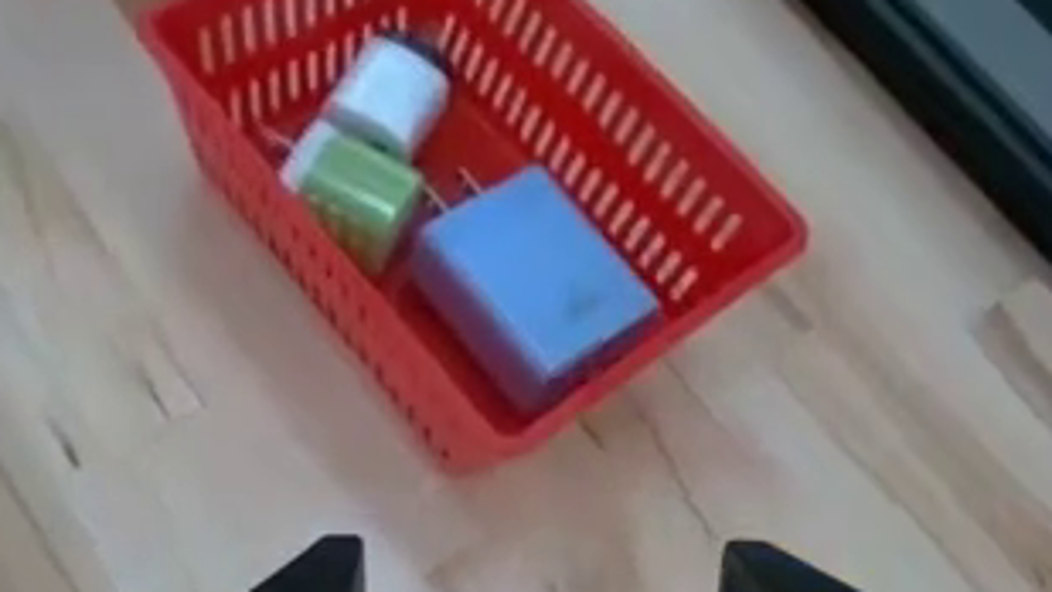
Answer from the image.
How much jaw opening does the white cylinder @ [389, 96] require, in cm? I'd say 2.8 cm.
